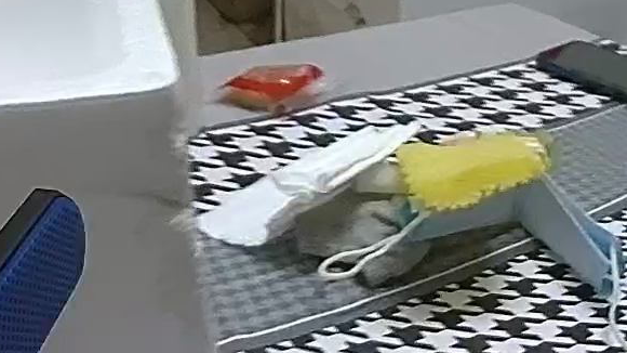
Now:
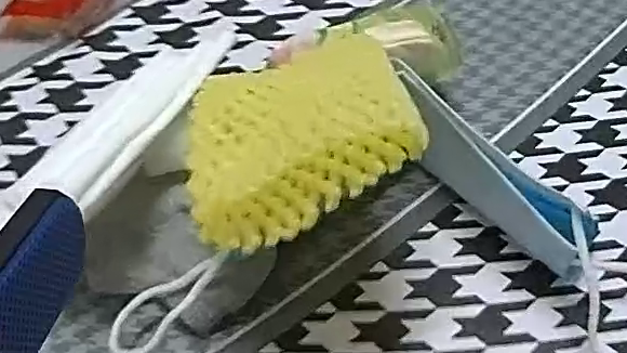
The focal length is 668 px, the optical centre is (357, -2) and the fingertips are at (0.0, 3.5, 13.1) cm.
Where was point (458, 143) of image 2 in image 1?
[555, 206]
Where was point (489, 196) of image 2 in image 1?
[565, 241]
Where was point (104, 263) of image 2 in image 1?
[311, 237]
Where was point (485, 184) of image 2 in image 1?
[565, 233]
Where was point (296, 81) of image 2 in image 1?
[464, 149]
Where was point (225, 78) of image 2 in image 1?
[415, 145]
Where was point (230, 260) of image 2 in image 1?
[404, 240]
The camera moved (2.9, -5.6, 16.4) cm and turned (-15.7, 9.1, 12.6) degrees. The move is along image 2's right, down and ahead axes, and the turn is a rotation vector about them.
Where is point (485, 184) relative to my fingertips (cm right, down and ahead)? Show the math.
Match in image 1: (565, 233)
Lens distortion: too large to triangulate
Depth ≈ 21.9 cm
Right of the camera ≈ 4.4 cm
Down from the camera ≈ 6.3 cm
Offset = (right, down, depth) - fingertips = (4.4, 6.3, 21.9) - (0.0, 3.5, 13.1) = (4.4, 2.8, 8.8) cm
Would the fingertips close on that exact spot? no
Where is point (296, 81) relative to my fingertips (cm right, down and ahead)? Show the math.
Match in image 1: (464, 149)
Lens distortion: small
With the camera's turn undone = (464, 149) rotated by (15.7, -9.1, -12.6) degrees = (366, -51)
Disparity in y = -51 - 81 = -132 px
Pixels from centre = -51 - (-2) = -49 px
Depth = (focal length × move down - pixels from centre × move ahead) / disparity = (668 × (-5.6) - (-49) × 16.4) / (-132) = (-3740.8 - (-803.6)) / (-132) = -2937.2 / (-132) = 22.3 cm
Right of the camera = (x - centre x) × depth / focal length = (296 - 357) × 22.3 / 668 = -2.0 cm
Down from the camera = (y - centre y) × depth / focal length = (81 - (-2)) × 22.3 / 668 = 2.8 cm
Offset = (right, down, depth) - fingertips = (-2.0, 2.8, 22.3) - (0.0, 3.5, 13.1) = (-2.0, -0.7, 9.2) cm
Would the fingertips close on that exact spot? no
